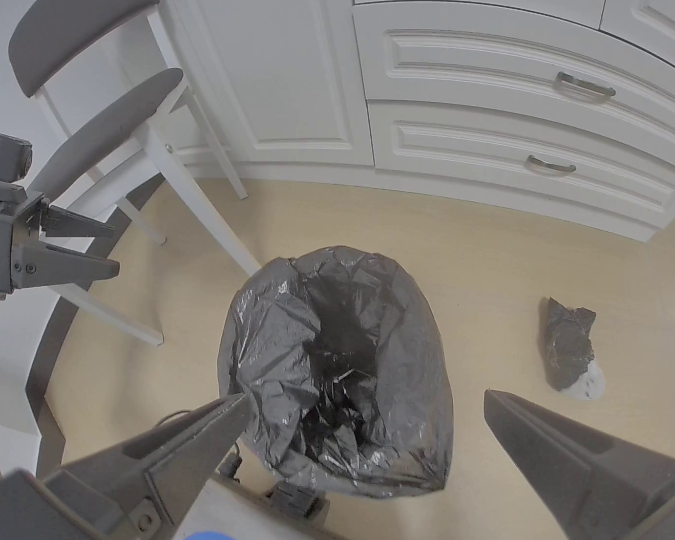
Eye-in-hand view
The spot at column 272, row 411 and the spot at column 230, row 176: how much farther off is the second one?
around 503 mm
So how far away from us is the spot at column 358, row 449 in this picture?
around 185 mm
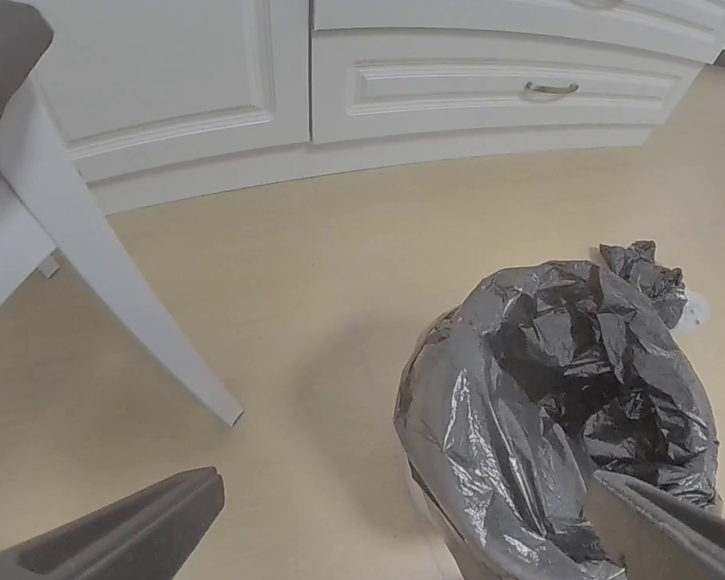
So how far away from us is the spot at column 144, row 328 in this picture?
around 227 mm
